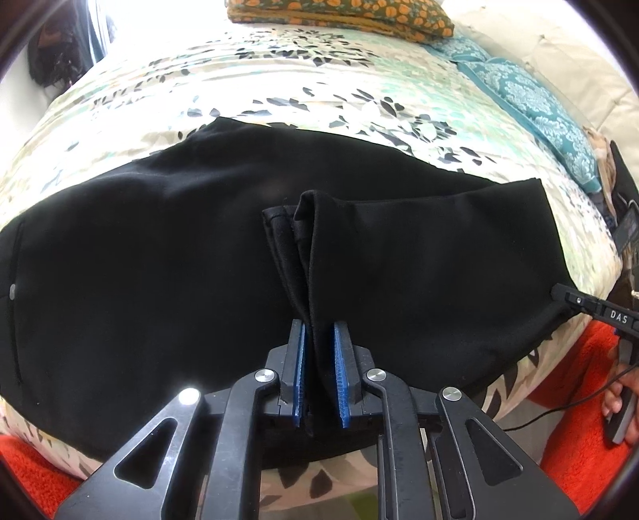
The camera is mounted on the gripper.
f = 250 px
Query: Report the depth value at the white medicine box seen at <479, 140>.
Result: I can't see the white medicine box here.
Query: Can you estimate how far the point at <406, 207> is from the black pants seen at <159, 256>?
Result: 6.6 in.
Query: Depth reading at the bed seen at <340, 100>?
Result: 11.2 in.
